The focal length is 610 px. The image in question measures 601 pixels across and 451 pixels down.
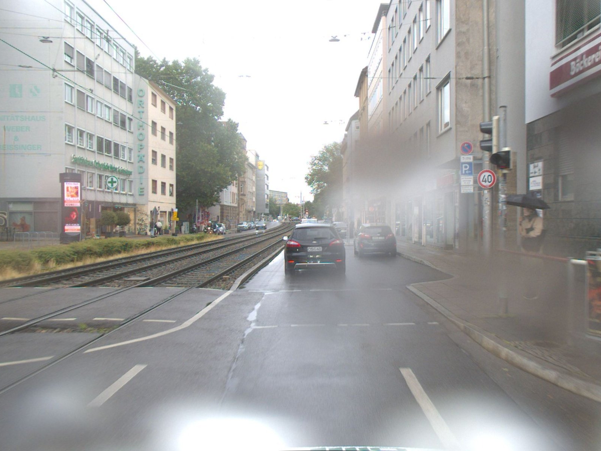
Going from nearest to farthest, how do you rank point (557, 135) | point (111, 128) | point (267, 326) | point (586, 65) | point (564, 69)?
point (267, 326), point (586, 65), point (564, 69), point (557, 135), point (111, 128)

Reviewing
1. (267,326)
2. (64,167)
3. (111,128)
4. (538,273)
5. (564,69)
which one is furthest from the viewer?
(111,128)

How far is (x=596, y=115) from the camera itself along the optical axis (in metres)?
13.0

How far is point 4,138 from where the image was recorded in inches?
1927

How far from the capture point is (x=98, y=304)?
10.7 meters

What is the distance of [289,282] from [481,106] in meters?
9.77

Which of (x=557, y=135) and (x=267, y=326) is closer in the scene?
(x=267, y=326)

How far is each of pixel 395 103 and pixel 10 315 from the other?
4049cm

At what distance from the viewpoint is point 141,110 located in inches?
2696

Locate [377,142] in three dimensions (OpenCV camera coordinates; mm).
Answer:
(7247, -7432, 56595)

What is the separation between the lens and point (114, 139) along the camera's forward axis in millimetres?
61705

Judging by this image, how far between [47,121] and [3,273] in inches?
1401

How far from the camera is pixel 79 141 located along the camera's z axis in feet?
173

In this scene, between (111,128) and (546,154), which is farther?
(111,128)

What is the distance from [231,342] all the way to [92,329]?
6.80 feet

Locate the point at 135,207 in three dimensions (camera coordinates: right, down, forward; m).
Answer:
(-18.04, -1.88, 67.23)

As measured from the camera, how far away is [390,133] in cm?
4976

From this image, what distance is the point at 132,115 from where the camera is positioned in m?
67.8

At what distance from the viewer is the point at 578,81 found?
13.6 meters

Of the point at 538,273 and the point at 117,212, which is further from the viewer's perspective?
the point at 117,212

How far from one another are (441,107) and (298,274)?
10.1m

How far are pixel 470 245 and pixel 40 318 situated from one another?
18236mm

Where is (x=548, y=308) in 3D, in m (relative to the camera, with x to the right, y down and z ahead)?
(3.80, 1.21, 9.17)
